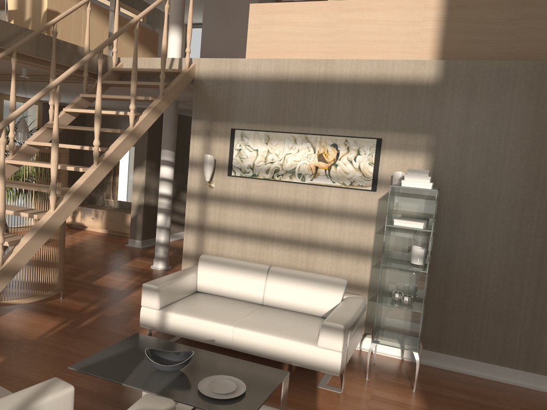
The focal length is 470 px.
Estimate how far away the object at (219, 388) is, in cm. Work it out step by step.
Edge pixels: (197, 387), (246, 387)
True span ≈ 29.6 cm
Span in the image = 246 - 197 = 49 px
Depth = focal length * true span / span in the image = 470 * 29.6 / 49 = 283.9 cm
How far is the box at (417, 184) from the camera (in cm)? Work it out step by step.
Edge pixels: (401, 183), (432, 185)
True span ≈ 25.1 cm
Span in the image = sqrt((432 - 401)^2 + (185 - 183)^2) = 31 px
Depth = focal length * true span / span in the image = 470 * 25.1 / 31 = 380.5 cm
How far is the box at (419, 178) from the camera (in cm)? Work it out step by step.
Edge pixels: (404, 177), (430, 179)
True span ≈ 21.2 cm
Span in the image = sqrt((430 - 404)^2 + (179 - 177)^2) = 26 px
Depth = focal length * true span / span in the image = 470 * 21.2 / 26 = 383.2 cm
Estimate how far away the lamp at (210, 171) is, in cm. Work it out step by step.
Edge pixels: (209, 154), (208, 186)
True span ≈ 33.5 cm
Span in the image = sqrt((209 - 208)^2 + (186 - 154)^2) = 32 px
Depth = focal length * true span / span in the image = 470 * 33.5 / 32 = 492.0 cm
